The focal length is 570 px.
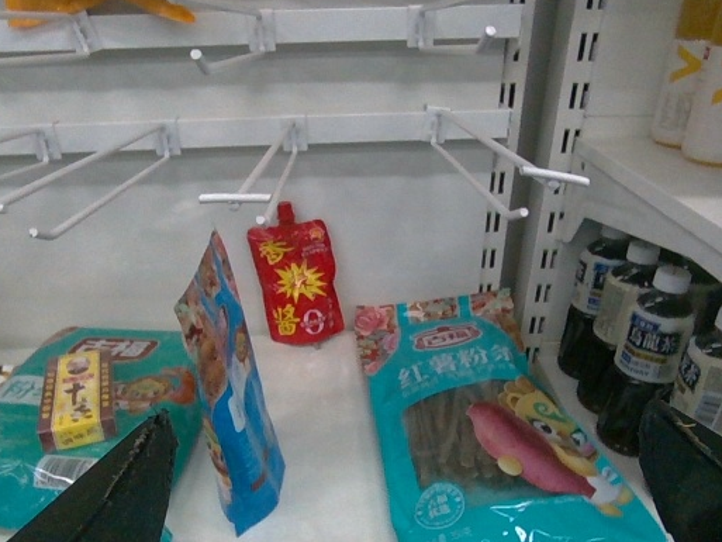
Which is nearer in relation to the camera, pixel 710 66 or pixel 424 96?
pixel 710 66

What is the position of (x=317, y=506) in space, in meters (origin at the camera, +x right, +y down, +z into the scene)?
(-0.038, 0.205, 0.479)

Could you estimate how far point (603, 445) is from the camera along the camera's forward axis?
623mm

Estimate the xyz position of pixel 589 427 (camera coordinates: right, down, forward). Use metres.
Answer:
(0.265, 0.182, 0.650)

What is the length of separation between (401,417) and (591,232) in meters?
0.340

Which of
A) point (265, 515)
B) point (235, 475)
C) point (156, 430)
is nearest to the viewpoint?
point (156, 430)

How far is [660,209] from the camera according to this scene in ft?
1.588

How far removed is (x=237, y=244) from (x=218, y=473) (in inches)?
12.61

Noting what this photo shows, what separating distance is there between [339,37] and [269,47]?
69 millimetres

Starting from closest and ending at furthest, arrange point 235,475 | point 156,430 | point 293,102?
point 156,430 → point 235,475 → point 293,102

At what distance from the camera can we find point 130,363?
57.8cm

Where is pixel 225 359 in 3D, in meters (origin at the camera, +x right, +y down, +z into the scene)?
(-0.101, 0.067, 0.419)

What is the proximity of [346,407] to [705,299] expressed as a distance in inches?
14.68

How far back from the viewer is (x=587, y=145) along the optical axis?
0.629 meters

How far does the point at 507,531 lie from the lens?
0.416 metres

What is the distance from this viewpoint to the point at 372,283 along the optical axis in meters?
0.723

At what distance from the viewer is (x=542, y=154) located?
685 mm

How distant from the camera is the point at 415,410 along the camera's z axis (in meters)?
0.554

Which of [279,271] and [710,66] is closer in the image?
[710,66]

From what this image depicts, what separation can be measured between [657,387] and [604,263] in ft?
0.517

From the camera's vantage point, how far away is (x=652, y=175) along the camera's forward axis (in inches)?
20.57

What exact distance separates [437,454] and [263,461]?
15.3 cm
